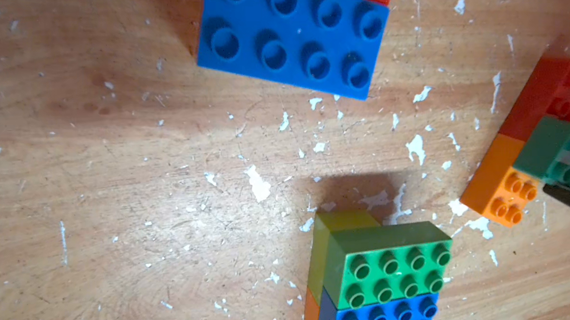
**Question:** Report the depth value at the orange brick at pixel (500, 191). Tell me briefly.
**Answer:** It's about 201 millimetres away.

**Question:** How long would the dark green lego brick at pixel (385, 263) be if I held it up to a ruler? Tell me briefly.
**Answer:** That's around 66 millimetres.

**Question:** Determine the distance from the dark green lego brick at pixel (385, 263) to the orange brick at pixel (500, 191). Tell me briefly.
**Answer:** approx 101 millimetres

